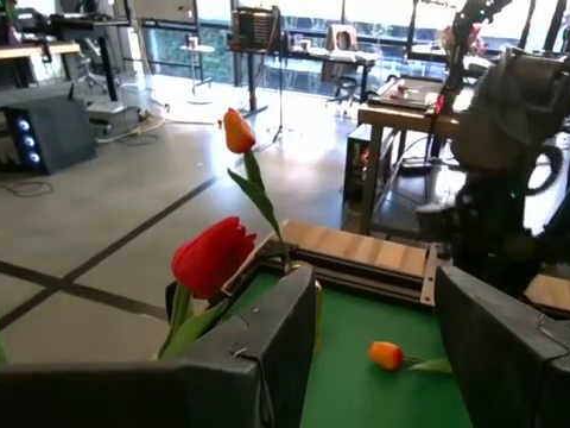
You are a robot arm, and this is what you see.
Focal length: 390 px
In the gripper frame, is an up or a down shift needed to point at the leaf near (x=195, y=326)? Down
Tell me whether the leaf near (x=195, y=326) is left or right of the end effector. Left
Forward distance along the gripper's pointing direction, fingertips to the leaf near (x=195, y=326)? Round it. About 0.08 m
